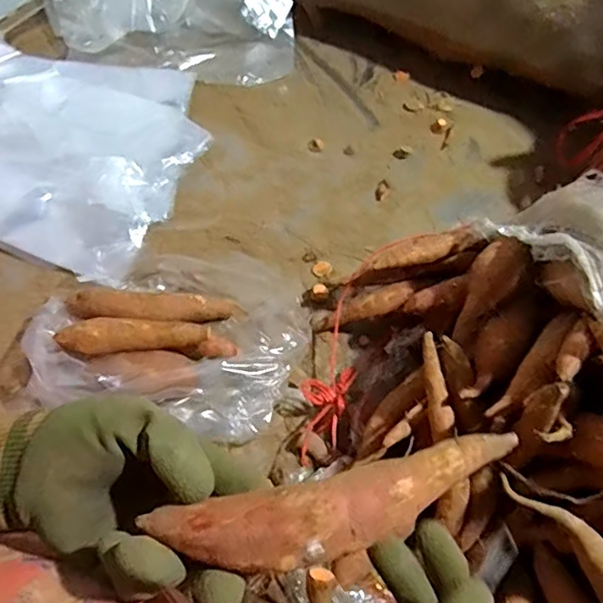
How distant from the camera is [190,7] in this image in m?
0.713

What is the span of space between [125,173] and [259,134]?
0.168m

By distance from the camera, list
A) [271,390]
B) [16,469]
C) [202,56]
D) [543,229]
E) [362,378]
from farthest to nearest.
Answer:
[202,56] → [362,378] → [271,390] → [543,229] → [16,469]

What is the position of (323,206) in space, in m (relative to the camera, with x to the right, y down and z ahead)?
(0.025, -0.107, 0.651)

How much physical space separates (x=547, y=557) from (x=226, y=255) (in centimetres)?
40.5

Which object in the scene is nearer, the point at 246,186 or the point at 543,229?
the point at 543,229

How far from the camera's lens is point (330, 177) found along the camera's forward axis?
67.3cm

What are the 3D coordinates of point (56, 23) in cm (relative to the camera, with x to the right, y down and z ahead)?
(-30.8, -35.0, 74.2)

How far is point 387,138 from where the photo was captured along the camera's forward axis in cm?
70.1

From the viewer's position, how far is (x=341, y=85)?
29.11 inches

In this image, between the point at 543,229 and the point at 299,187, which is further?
the point at 299,187

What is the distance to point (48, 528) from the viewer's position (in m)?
0.297

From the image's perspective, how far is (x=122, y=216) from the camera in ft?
1.994

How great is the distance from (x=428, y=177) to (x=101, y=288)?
38.3cm

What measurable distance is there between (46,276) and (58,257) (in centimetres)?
2.3

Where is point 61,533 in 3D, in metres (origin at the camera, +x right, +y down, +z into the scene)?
(-0.124, 0.120, 0.298)

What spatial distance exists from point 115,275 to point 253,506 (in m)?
0.370

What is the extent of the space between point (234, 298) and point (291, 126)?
247 millimetres

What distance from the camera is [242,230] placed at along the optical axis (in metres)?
0.635

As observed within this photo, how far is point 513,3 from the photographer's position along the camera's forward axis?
63.7 centimetres

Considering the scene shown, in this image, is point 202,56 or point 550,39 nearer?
point 550,39

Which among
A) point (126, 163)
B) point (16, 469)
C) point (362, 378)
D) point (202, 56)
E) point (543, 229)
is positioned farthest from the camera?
point (202, 56)

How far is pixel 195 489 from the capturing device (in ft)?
0.927
